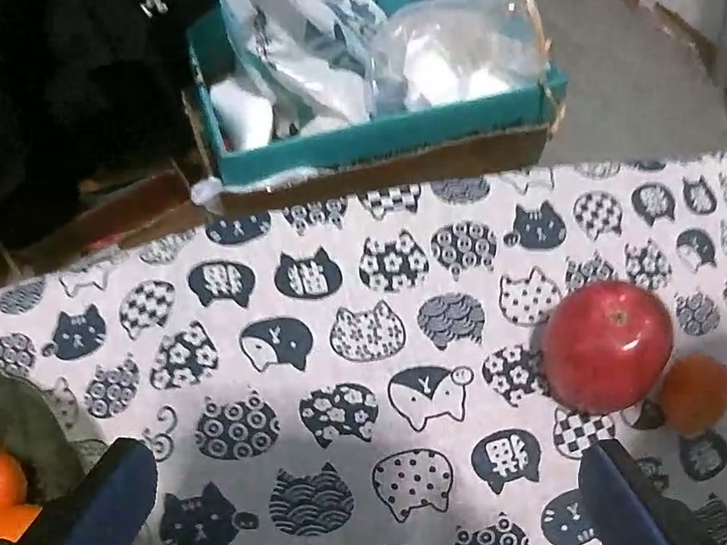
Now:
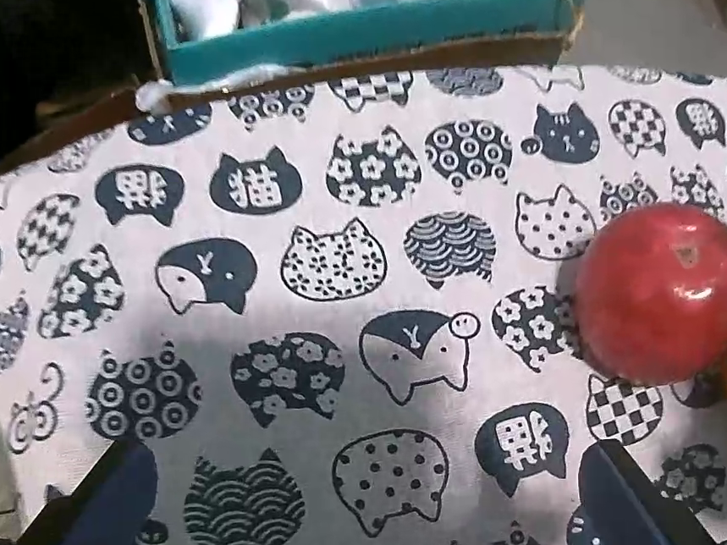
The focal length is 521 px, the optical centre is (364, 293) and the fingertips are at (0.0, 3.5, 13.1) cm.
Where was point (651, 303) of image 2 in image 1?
[593, 356]
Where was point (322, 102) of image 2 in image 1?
[354, 212]
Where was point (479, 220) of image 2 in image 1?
[472, 298]
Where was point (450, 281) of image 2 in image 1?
[451, 344]
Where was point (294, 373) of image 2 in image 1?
[343, 411]
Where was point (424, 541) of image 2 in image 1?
[437, 525]
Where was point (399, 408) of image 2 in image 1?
[417, 434]
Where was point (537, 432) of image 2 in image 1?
[517, 449]
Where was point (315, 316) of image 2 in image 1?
[355, 371]
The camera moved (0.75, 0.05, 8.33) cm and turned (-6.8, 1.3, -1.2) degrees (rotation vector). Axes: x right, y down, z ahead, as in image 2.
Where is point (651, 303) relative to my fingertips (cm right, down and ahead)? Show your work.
Same point in image 1: (593, 356)
Lens distortion: too large to triangulate
Depth ≈ 16.2 cm
Right of the camera ≈ 10.0 cm
Down from the camera ≈ 0.4 cm
From the fingertips = (right, down, depth) − fingertips = (10.0, 0.4, 16.2) − (0.0, 3.5, 13.1) = (10.0, -3.1, 3.1) cm
If I closed now, would that point be between the fingertips? no
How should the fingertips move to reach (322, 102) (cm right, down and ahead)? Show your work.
Same point in image 1: (354, 212)
Lens distortion: too large to triangulate
Depth ≈ 23.0 cm
Right of the camera ≈ -1.9 cm
Down from the camera ≈ -8.8 cm
From the fingertips = (right, down, depth) − fingertips = (-1.9, -8.8, 23.0) − (0.0, 3.5, 13.1) = (-1.9, -12.3, 9.9) cm
If I closed now, would that point be between the fingertips? no
